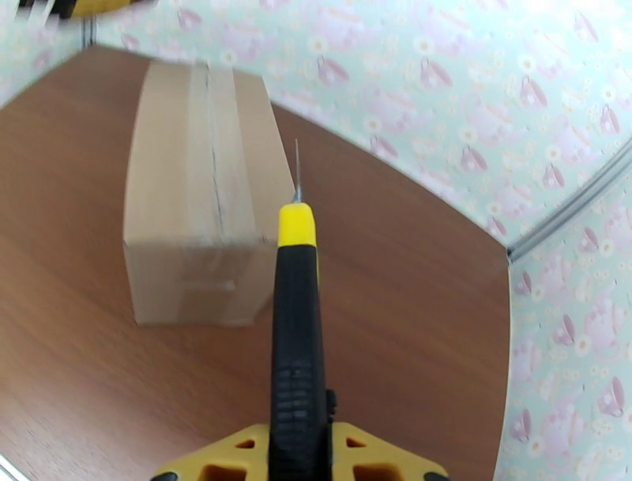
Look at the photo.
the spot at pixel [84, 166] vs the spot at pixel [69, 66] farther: spot at pixel [69, 66]
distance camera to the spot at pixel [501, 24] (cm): 34.6
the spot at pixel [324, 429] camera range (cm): 7.5
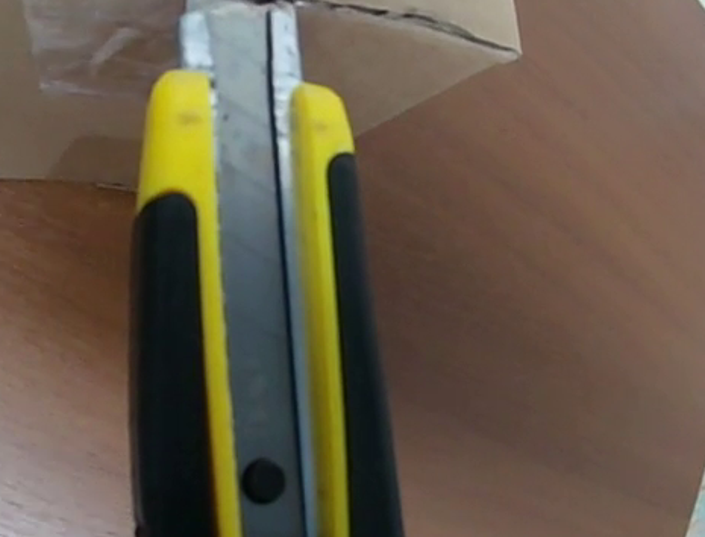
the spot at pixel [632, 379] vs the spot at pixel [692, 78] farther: spot at pixel [692, 78]
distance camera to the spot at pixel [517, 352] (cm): 33.2
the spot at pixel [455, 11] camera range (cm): 11.1
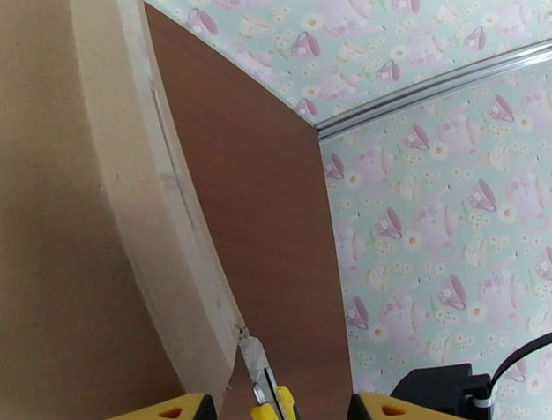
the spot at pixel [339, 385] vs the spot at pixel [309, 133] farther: spot at pixel [309, 133]
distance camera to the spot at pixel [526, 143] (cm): 59.4
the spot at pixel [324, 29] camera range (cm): 57.5
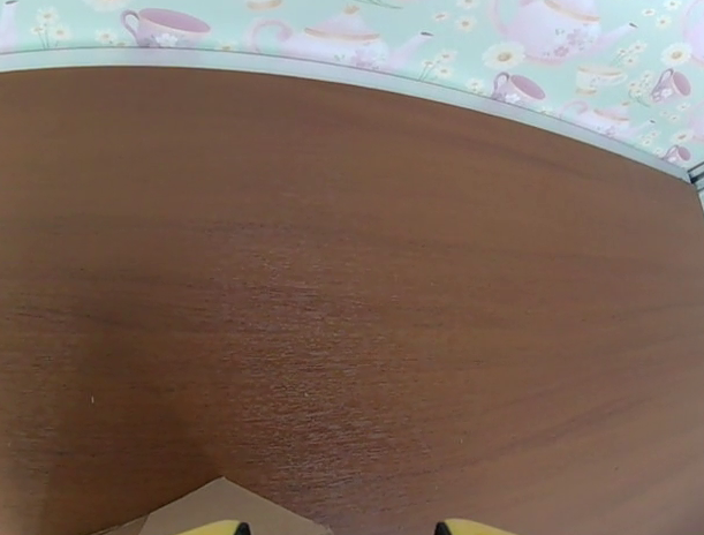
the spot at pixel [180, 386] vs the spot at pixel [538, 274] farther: spot at pixel [538, 274]
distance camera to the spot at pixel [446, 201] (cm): 34.7
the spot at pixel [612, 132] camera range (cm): 50.0
